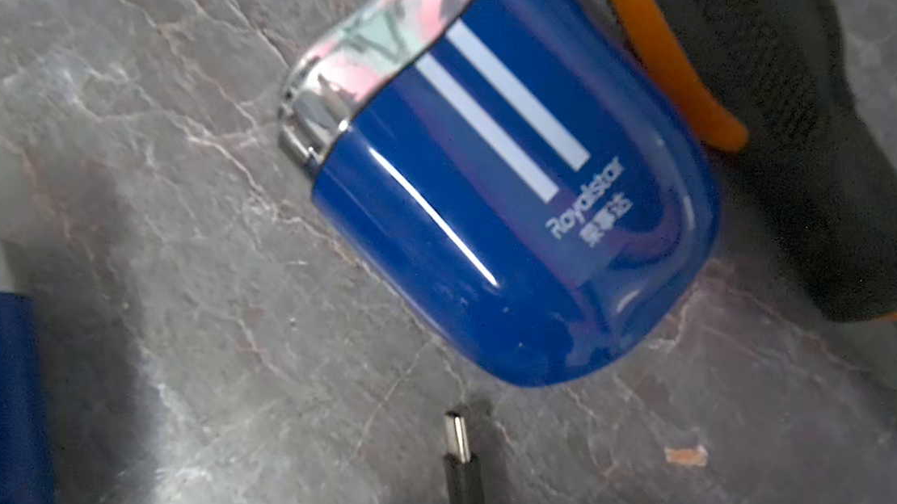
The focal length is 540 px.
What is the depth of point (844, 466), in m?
0.114
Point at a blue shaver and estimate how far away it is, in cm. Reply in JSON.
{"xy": [507, 169], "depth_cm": 8.3}
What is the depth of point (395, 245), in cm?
8.7
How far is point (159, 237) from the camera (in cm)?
10.9
